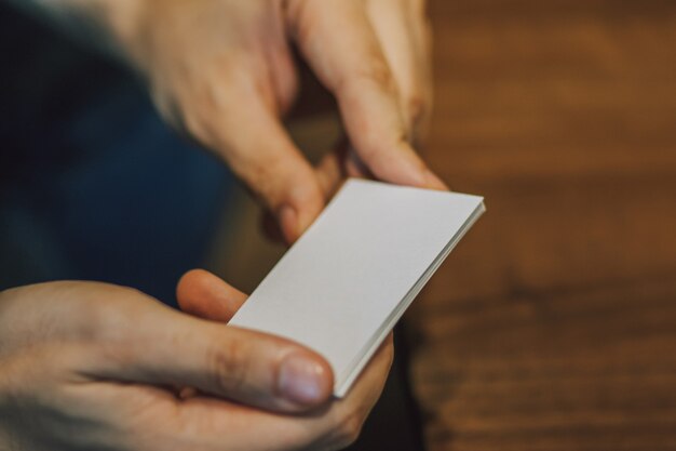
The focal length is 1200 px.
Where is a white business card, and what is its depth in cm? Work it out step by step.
Position in the image: (357, 270)
Opposite edges: (280, 335), (455, 193)
Span in pixels = sqrt((455 - 280)^2 + (335 - 193)^2) = 225 px
Physical span: about 6.3 cm
Depth = focal length * physical span / span in pixels = 1200 * 6.3 / 225 = 33.6 cm
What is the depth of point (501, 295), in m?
0.41
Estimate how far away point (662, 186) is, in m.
0.45
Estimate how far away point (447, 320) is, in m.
0.40
